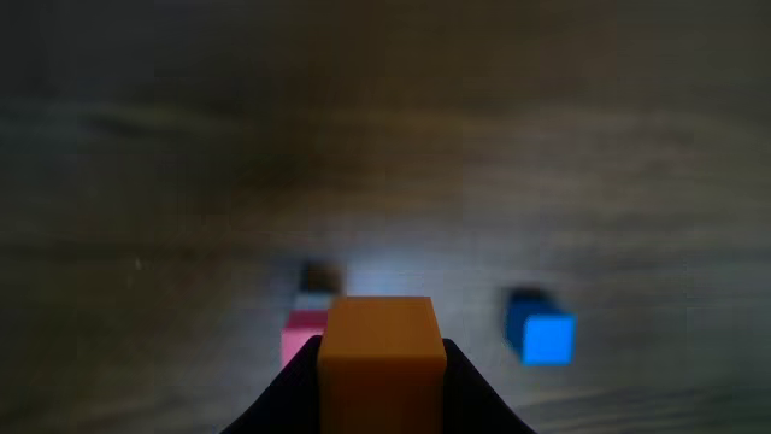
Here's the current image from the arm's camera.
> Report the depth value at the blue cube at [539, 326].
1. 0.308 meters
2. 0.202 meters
2.
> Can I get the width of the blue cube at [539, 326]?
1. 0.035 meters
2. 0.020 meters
1.
